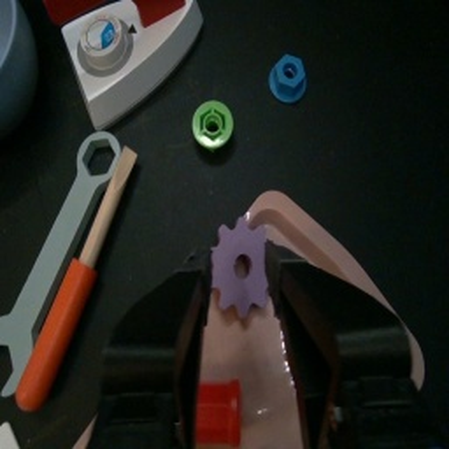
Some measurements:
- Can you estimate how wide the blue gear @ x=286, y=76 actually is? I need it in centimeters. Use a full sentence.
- The blue gear @ x=286, y=76 is approximately 3.2 cm in width.
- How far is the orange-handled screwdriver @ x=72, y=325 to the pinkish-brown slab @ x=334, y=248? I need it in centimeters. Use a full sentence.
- The distance separating the orange-handled screwdriver @ x=72, y=325 and the pinkish-brown slab @ x=334, y=248 is roughly 19.1 cm.
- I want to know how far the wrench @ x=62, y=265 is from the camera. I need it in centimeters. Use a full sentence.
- The camera is separated from the wrench @ x=62, y=265 by 19.9 cm.
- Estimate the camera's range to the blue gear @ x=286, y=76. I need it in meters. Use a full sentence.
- Measured from the camera, the blue gear @ x=286, y=76 is 0.248 m away.
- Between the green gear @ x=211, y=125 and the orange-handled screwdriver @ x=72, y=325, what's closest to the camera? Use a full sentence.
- Between the orange-handled screwdriver @ x=72, y=325 and the green gear @ x=211, y=125, the nearer to the camera turns out to be the orange-handled screwdriver.
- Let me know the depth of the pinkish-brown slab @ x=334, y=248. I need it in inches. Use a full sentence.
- From where the picture was taken, the pinkish-brown slab @ x=334, y=248 is about 8.1 in away.
